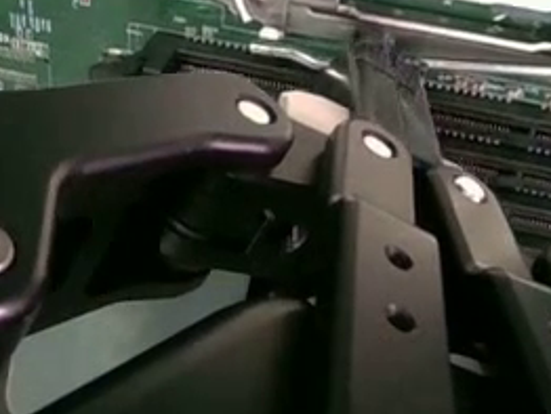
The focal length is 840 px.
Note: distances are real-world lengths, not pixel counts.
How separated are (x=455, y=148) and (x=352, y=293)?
0.279 ft

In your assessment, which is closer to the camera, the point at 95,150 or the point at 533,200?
the point at 95,150

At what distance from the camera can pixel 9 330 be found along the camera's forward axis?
0.073 m

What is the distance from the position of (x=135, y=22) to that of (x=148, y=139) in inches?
2.94

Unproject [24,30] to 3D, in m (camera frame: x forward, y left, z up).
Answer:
(0.174, 0.053, 0.037)

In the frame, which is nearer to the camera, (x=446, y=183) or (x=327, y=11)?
(x=446, y=183)

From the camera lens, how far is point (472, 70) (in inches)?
6.07

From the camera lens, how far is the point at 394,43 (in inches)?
5.96

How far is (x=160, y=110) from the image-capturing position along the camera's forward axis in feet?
0.344

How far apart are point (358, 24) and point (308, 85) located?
1.7 cm

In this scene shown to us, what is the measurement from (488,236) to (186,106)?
1.81 inches

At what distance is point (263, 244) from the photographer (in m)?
0.116

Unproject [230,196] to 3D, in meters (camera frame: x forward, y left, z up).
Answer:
(0.111, 0.006, 0.002)

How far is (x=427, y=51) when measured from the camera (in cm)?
15.2

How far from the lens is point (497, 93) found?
15.8cm

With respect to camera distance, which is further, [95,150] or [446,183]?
[446,183]

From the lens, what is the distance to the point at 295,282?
0.366 feet

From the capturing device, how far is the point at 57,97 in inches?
3.89

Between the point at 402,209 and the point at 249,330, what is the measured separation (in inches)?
1.26

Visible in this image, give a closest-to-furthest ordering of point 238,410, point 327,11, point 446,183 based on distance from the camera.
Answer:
point 238,410 < point 446,183 < point 327,11

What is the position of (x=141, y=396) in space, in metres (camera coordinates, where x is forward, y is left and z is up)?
(0.075, 0.012, -0.016)

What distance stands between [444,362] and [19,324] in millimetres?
40

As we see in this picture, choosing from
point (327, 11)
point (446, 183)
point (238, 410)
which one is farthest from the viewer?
point (327, 11)
